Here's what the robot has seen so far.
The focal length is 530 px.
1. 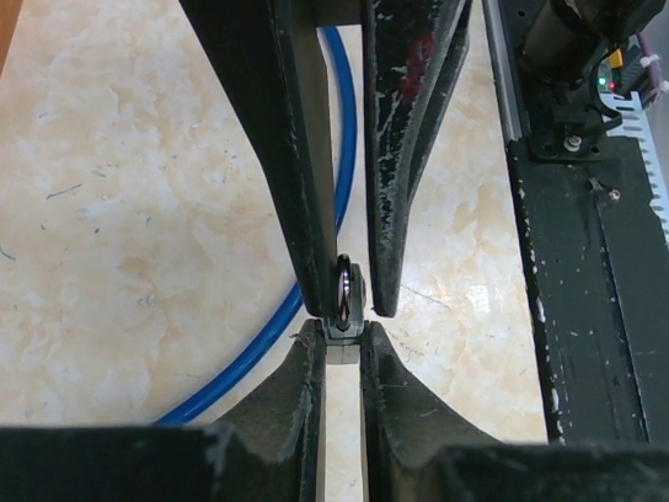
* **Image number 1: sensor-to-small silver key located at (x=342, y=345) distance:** 13 cm
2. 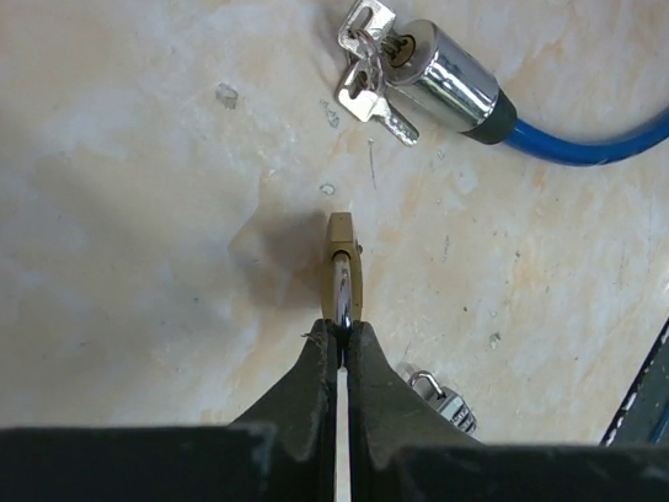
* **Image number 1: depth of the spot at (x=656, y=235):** 41 cm
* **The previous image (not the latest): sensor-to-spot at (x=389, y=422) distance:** 8 cm
